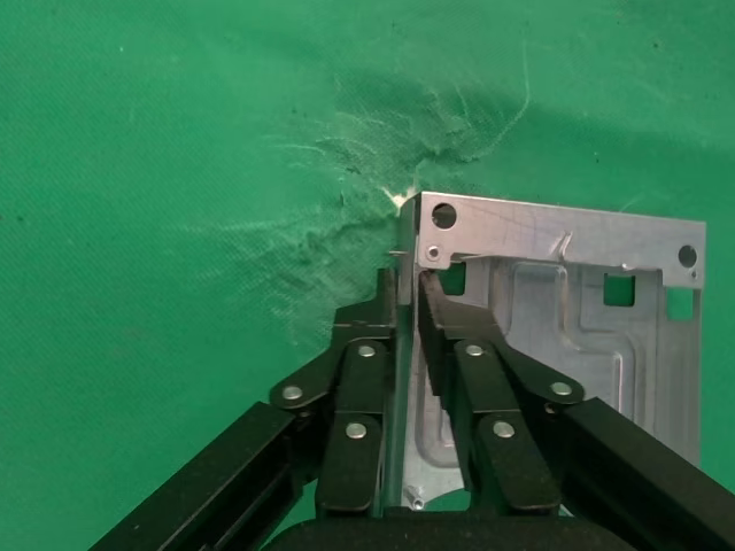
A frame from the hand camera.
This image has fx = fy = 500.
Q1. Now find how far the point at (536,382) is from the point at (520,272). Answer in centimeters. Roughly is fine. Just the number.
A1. 8

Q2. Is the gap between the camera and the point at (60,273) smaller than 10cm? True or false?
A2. false

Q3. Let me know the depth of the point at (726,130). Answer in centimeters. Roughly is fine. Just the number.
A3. 21

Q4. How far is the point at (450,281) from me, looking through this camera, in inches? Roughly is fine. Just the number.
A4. 7

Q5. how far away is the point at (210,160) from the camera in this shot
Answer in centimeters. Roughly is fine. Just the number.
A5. 17

